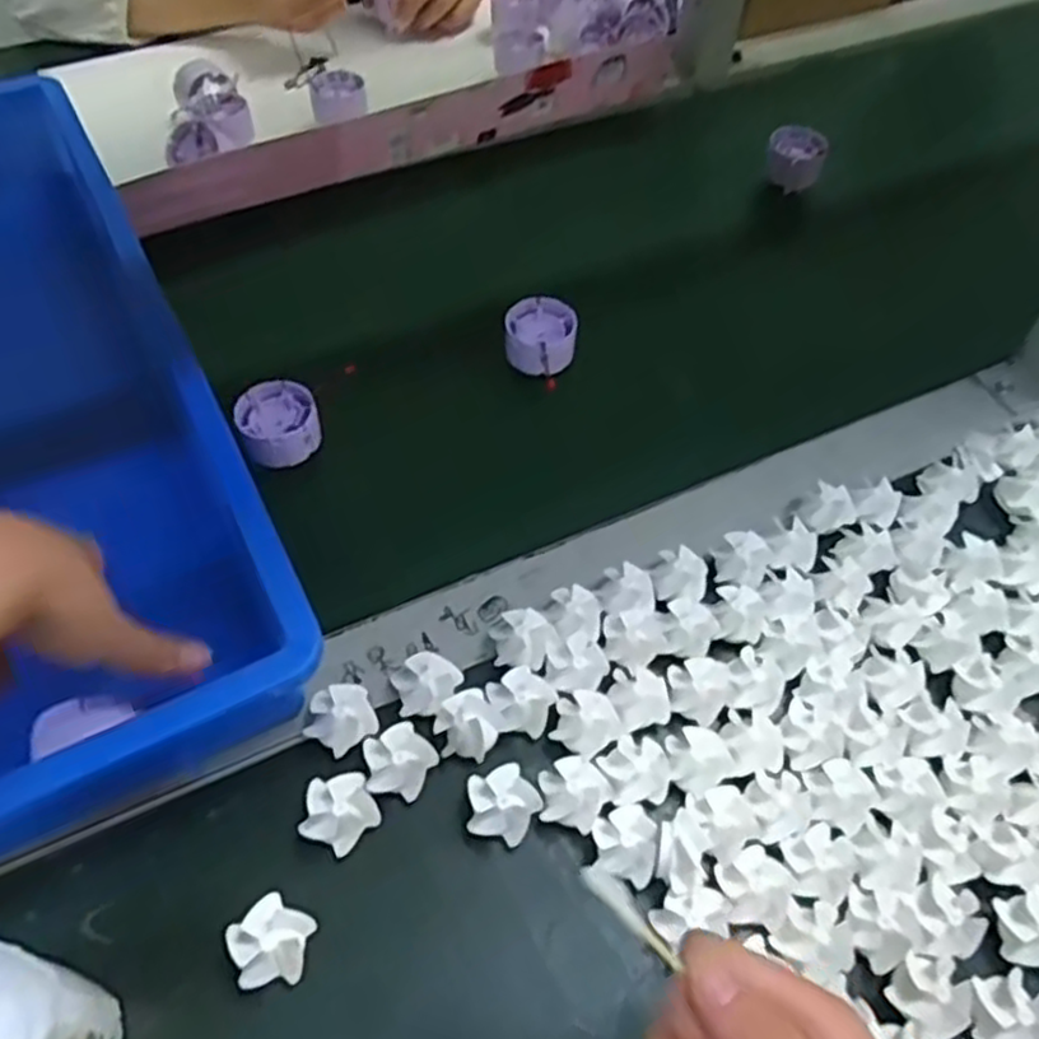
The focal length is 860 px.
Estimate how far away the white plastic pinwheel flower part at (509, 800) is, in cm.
39.8
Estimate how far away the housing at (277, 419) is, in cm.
51.5
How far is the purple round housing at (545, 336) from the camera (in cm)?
56.3
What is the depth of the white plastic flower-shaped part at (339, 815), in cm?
39.2
